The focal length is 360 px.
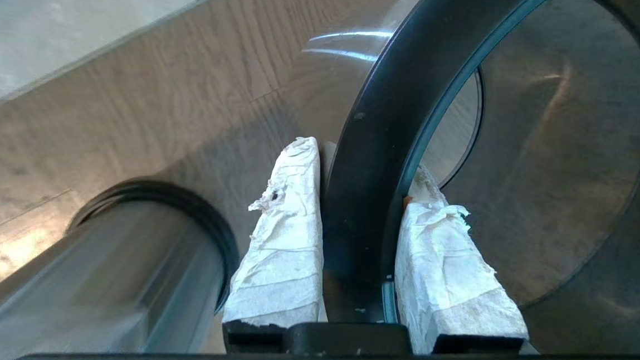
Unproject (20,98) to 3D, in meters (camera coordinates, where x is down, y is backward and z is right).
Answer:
(-0.103, -0.447, -0.378)

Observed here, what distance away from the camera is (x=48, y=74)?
17.53 inches

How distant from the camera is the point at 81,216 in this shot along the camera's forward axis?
1.590ft

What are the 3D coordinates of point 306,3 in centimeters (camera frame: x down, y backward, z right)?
(-23.3, -46.7, -1.9)

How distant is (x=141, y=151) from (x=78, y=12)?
18.4cm

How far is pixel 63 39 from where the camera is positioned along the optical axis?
43.9 cm

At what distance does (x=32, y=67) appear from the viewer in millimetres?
441

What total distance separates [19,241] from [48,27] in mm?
287

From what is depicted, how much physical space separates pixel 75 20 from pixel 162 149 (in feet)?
0.61

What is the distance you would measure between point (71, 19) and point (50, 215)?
0.26 m

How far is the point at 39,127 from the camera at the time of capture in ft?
1.50

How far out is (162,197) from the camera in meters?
0.49

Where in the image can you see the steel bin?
(555,139)

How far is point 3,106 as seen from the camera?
447mm

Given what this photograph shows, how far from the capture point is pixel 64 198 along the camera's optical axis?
18.97 inches
